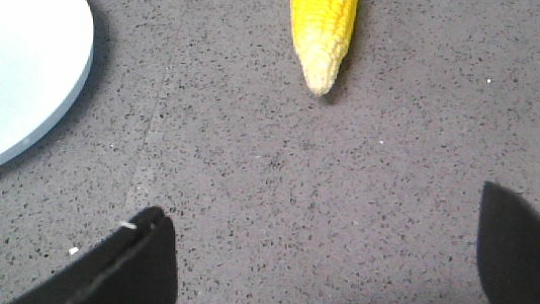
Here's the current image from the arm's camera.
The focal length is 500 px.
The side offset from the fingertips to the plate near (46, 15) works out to 21 centimetres to the left.
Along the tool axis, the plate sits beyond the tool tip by 27 centimetres.
